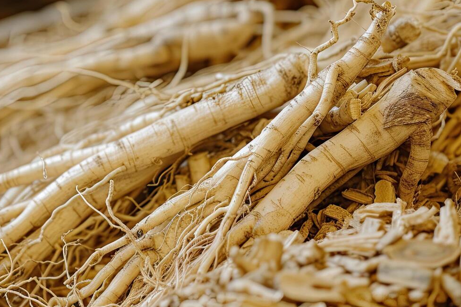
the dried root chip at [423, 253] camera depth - 26.5 centimeters
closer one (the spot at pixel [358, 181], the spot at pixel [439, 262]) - The spot at pixel [439, 262]
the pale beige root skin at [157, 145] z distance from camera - 35.2 centimeters
